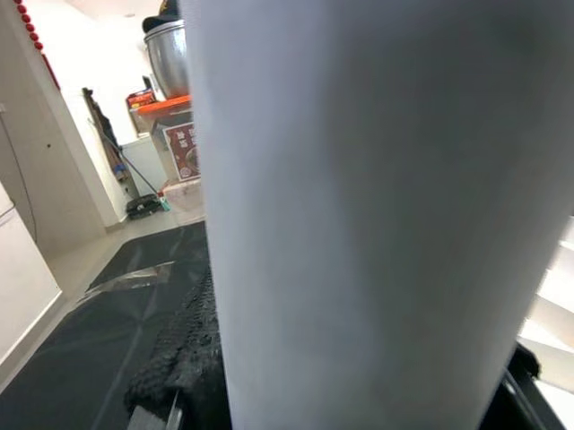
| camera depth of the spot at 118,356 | 42.0 centimeters |
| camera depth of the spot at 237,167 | 5.5 centimeters |
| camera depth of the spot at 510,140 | 4.9 centimeters |
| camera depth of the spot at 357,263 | 5.3 centimeters |
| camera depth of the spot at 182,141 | 123.8 centimeters |
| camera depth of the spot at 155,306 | 50.7 centimeters |
